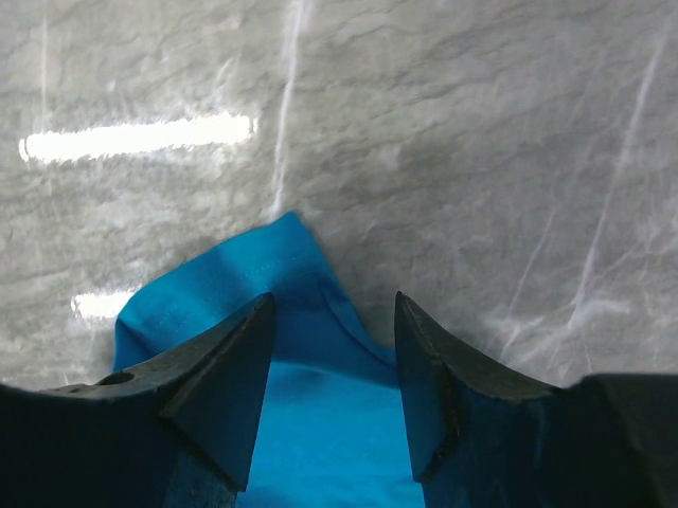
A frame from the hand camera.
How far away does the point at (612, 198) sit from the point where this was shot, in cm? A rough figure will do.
14 centimetres
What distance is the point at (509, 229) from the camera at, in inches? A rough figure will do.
6 inches
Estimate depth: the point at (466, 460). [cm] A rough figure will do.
6 centimetres
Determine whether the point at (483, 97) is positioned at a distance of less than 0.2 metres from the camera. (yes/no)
yes
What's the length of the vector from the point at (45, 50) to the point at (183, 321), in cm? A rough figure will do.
10 centimetres
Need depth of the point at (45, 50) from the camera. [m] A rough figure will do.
0.12 metres
